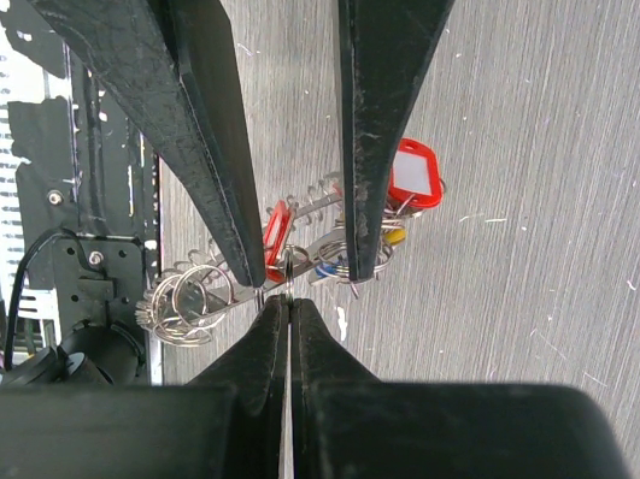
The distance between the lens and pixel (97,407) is 3.3 centimeters.
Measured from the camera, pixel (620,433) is 45.6 centimeters away.
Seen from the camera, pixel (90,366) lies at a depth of 28.3 centimeters.
